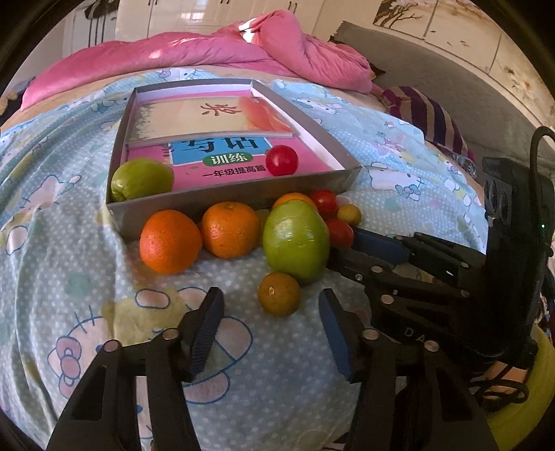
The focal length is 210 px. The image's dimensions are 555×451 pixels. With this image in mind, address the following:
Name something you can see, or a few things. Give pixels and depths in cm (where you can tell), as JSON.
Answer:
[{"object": "big green fruit", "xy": [295, 239], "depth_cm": 12.1}, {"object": "red tomato", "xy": [281, 160], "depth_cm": 18.1}, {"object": "soft bedsheet", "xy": [69, 243]}, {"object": "grey box", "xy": [190, 201], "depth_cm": 13.1}, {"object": "small dull orange", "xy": [279, 294], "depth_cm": 11.3}]

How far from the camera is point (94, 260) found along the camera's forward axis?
0.105 meters

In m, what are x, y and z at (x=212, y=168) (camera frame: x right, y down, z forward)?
(-0.057, -0.065, 0.188)

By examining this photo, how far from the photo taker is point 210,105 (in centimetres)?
25.7

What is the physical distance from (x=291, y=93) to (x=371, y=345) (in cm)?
51.0

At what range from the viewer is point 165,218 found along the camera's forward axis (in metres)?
0.114

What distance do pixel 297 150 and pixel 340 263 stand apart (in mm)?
161

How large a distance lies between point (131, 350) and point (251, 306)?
72mm

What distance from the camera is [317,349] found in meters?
0.110

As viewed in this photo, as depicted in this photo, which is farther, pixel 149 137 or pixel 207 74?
pixel 207 74

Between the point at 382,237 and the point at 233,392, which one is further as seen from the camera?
the point at 382,237

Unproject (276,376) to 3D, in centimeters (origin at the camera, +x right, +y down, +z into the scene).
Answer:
(0.2, 7.4, 9.7)

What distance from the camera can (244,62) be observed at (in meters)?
0.558

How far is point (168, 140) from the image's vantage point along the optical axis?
19.7 centimetres

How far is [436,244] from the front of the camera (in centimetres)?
14.1

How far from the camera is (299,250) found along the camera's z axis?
121 millimetres

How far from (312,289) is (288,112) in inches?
10.19

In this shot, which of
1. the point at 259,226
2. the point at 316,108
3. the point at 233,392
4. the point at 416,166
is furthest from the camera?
the point at 316,108
